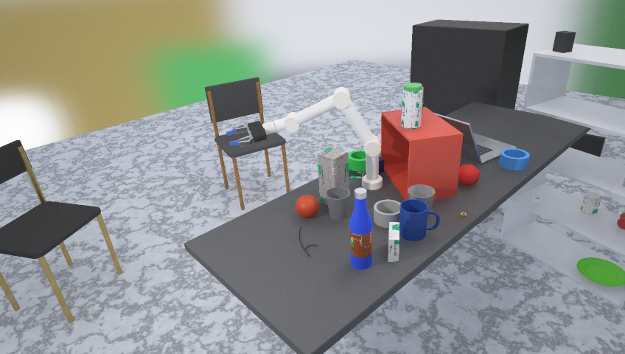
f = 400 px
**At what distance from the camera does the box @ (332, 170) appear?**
Maybe 1.32 metres.

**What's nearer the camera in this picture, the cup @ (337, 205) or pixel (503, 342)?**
The cup @ (337, 205) is nearer.

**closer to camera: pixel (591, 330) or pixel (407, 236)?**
Pixel (407, 236) sits closer.

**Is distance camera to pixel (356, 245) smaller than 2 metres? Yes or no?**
Yes

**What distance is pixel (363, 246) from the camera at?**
The camera is 1.07 metres from pixel (363, 246).

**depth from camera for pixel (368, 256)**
Looks like 1.09 metres.

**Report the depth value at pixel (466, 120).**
About 2.04 metres from the camera.

